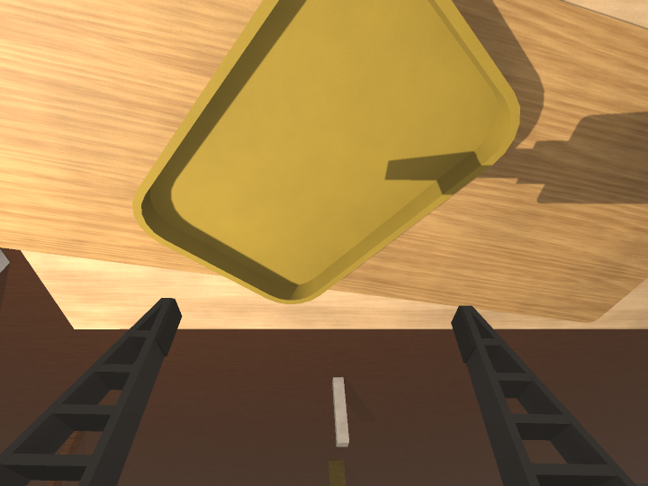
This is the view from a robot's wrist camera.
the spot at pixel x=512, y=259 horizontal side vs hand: right
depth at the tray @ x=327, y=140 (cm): 19.8
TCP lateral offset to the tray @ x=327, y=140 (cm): 0.4 right
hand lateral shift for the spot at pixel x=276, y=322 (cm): 4.1 left
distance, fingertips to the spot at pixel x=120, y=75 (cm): 15.5
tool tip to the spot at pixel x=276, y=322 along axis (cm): 10.1
